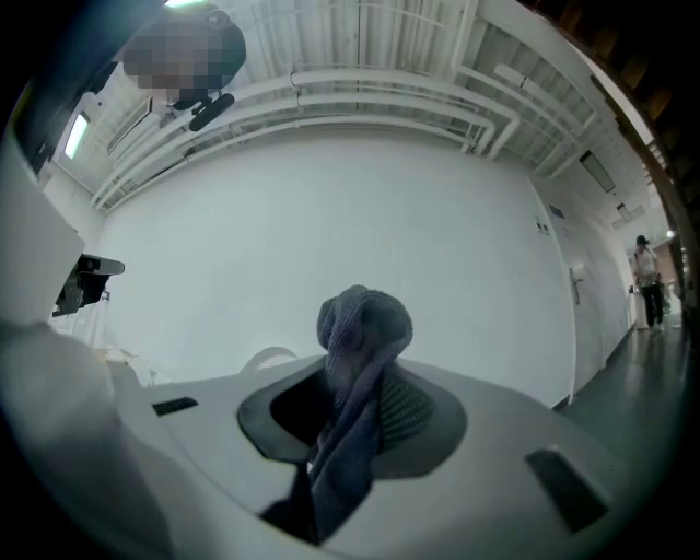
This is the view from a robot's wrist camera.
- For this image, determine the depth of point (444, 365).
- 608 millimeters
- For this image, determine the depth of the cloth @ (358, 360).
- 90 millimeters
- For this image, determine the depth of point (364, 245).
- 780 millimeters
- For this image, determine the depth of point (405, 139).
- 1082 millimeters
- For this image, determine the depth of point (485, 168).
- 1023 millimeters
